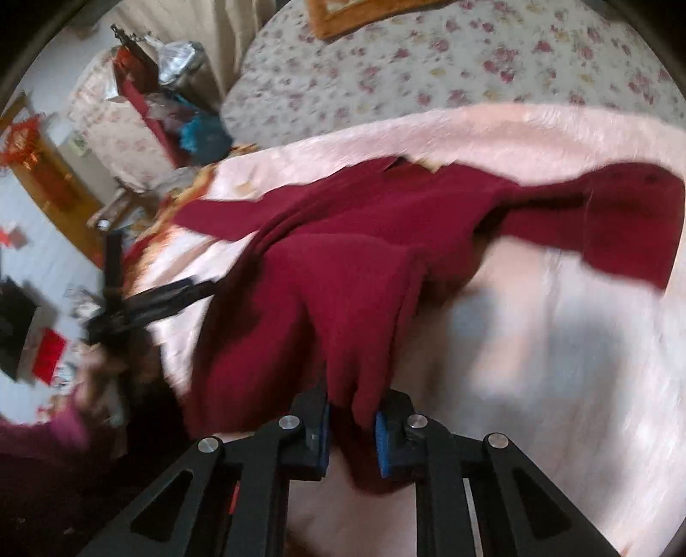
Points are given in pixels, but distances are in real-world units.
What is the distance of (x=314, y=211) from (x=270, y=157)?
365 millimetres

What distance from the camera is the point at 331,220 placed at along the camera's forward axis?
0.29 m

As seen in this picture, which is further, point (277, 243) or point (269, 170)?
point (269, 170)

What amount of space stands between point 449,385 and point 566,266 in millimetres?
143

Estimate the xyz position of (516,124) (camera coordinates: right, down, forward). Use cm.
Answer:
(23.0, -24.1, 23.9)

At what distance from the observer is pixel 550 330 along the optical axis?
0.464ft

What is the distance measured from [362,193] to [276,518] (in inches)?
14.56

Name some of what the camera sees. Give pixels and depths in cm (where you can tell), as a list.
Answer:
- sweater (343, 279)
- bedspread (557, 342): 13.5 cm

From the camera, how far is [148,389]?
0.24 m

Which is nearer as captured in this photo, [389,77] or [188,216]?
[389,77]

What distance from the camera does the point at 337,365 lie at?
95mm

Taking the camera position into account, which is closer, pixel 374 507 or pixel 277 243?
pixel 374 507

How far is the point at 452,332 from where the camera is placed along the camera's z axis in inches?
6.97

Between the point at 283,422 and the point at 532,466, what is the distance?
78 mm

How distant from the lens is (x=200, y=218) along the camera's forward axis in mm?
539

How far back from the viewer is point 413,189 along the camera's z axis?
0.32 metres

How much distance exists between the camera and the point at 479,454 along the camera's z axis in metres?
0.06

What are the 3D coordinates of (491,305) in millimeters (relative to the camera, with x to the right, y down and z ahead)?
(107, 2, 174)
